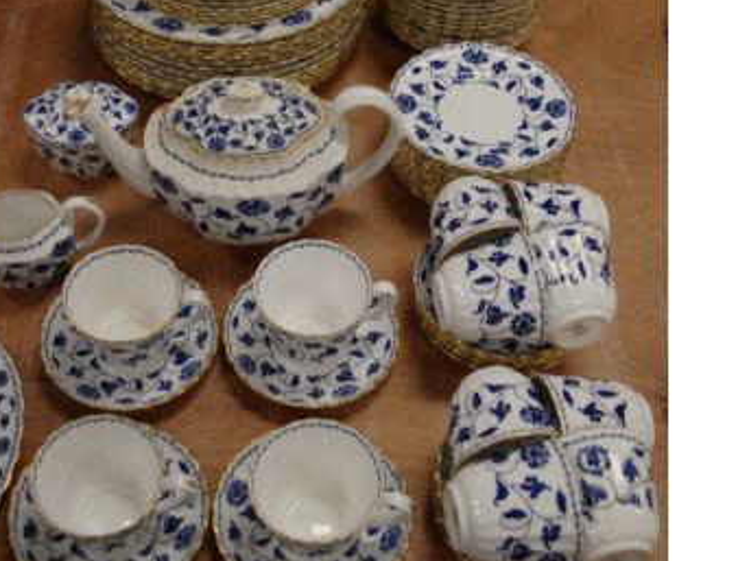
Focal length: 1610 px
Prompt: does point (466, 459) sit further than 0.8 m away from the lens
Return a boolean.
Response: True

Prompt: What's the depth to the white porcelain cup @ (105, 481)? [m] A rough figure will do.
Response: 1.2

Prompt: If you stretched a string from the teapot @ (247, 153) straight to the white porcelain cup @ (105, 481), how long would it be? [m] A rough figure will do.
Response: 0.3

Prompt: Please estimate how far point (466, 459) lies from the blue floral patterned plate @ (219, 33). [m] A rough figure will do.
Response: 0.5

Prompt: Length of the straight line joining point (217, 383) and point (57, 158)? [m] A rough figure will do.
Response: 0.3

